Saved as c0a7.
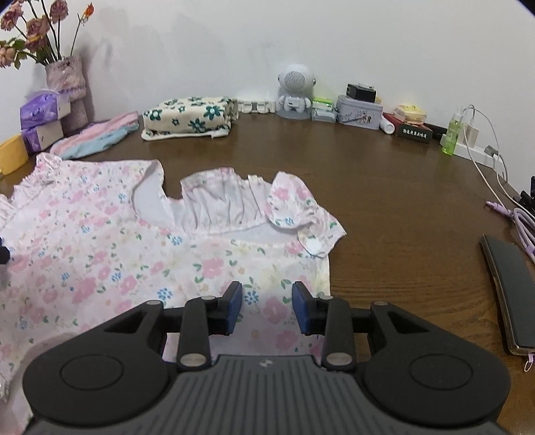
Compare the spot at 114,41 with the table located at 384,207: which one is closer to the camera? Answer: table located at 384,207
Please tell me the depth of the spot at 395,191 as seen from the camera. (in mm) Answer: 303
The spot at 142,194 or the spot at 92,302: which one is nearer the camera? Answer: spot at 92,302
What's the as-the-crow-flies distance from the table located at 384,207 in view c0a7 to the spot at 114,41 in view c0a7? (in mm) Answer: 797
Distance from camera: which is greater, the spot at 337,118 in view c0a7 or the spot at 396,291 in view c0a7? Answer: spot at 337,118 in view c0a7
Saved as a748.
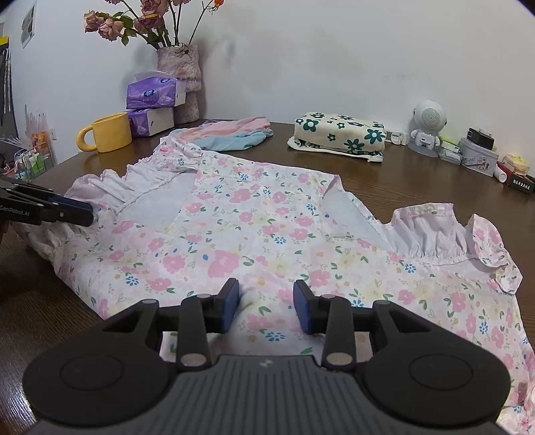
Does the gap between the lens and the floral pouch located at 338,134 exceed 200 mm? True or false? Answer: true
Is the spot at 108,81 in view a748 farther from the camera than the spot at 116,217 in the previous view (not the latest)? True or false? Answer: true
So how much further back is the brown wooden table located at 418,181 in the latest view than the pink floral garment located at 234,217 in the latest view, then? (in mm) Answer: 101
